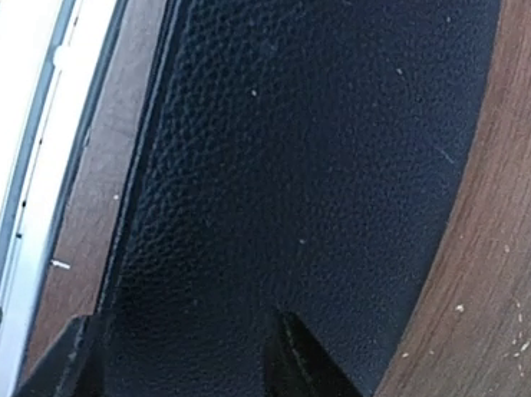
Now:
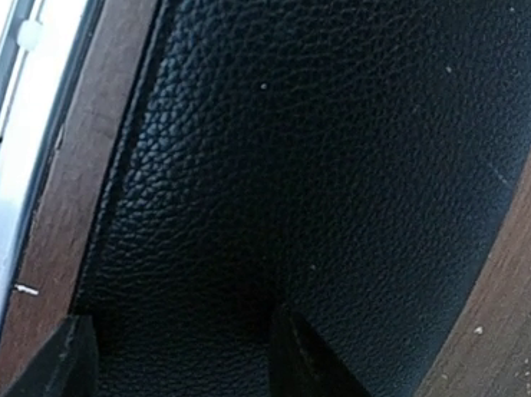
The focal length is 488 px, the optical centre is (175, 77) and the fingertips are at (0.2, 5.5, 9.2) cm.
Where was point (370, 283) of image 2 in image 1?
[347, 251]
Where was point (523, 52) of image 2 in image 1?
[459, 53]
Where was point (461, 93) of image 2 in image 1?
[409, 90]
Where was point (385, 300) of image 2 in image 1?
[361, 266]
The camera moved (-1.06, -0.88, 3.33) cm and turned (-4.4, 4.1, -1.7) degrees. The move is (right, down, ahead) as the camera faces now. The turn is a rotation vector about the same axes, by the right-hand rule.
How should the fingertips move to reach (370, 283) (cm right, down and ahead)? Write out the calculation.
Match in image 1: (347, 251)
Lens distortion: too large to triangulate
Depth ~ 9.4 cm
Right of the camera ~ 4.3 cm
Down from the camera ~ 4.5 cm
From the fingertips = (right, down, depth) - fingertips = (4.3, 4.5, 9.4) - (0.2, 5.5, 9.2) = (4.1, -1.0, 0.2) cm
Would the fingertips close on that exact spot? maybe
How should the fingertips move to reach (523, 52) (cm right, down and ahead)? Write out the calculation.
Match in image 1: (459, 53)
Lens distortion: too large to triangulate
Depth ~ 9.2 cm
Right of the camera ~ 8.0 cm
Down from the camera ~ -0.6 cm
From the fingertips = (right, down, depth) - fingertips = (8.0, -0.6, 9.2) - (0.2, 5.5, 9.2) = (7.8, -6.1, 0.0) cm
Would the fingertips close on that exact spot? no
